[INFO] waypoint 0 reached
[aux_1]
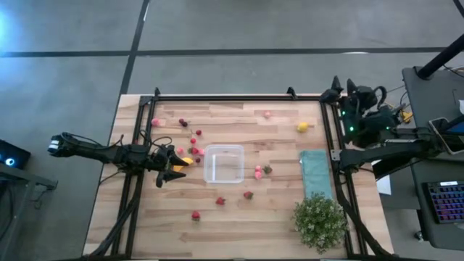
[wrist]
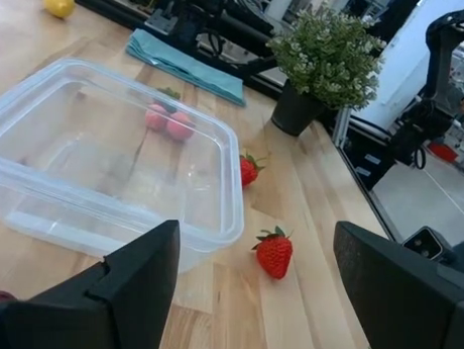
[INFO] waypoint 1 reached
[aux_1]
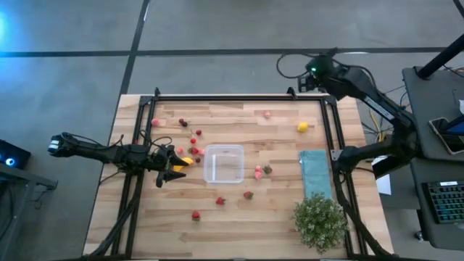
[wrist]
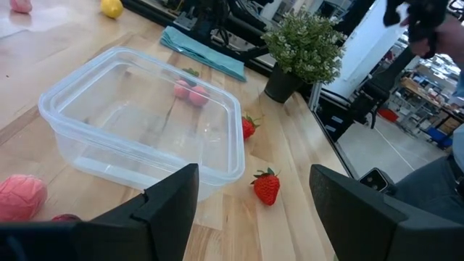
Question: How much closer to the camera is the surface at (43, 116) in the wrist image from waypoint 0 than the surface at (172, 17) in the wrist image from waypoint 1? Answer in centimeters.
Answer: 41.3cm

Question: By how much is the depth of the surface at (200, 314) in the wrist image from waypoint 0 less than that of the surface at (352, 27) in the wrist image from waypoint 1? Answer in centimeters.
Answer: 43.5cm

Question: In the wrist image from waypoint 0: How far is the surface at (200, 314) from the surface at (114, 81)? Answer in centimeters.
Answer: 22.6cm

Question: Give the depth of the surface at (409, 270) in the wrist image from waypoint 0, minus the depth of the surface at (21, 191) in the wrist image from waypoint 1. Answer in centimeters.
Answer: -9.2cm

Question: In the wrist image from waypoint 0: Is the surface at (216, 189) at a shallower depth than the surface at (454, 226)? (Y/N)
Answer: Y

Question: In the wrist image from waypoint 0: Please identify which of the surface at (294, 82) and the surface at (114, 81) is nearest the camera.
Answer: the surface at (114, 81)

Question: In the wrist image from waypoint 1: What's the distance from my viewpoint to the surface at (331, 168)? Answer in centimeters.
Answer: 46.6cm

